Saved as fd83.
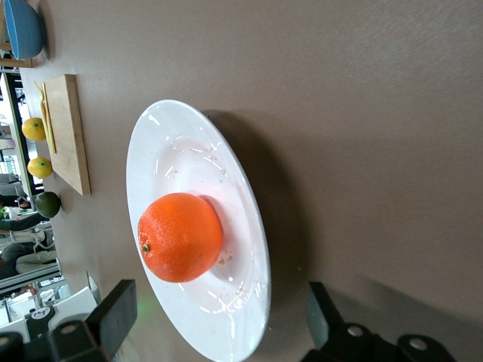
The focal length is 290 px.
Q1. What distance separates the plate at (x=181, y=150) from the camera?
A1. About 26.6 cm.

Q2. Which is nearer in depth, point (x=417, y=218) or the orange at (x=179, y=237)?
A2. Point (x=417, y=218).

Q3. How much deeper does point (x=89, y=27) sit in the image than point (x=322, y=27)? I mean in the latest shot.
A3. About 27.9 cm.

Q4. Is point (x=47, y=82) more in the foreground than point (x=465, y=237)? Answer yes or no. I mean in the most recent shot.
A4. No.

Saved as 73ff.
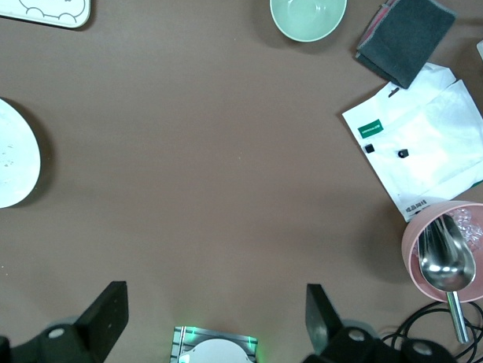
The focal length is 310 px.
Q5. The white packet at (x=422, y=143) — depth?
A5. About 57.5 cm.

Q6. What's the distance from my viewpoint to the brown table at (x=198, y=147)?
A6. About 58.9 cm.

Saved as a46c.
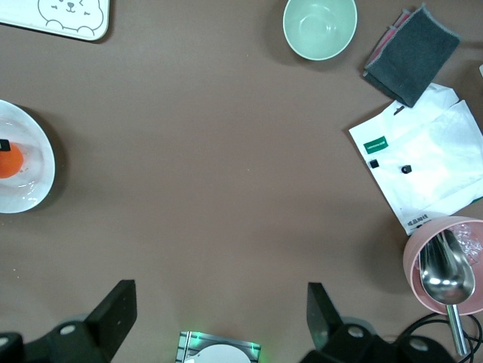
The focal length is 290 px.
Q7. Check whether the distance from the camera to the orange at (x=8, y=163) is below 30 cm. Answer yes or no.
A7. No.

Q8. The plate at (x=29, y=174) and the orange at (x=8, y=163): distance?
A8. About 5.1 cm.

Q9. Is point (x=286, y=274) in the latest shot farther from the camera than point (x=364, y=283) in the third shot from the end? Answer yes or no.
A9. Yes.

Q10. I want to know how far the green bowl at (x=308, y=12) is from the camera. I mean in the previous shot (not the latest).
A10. About 51.5 cm.

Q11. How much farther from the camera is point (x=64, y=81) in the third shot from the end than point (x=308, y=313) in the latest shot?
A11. 40.6 cm.

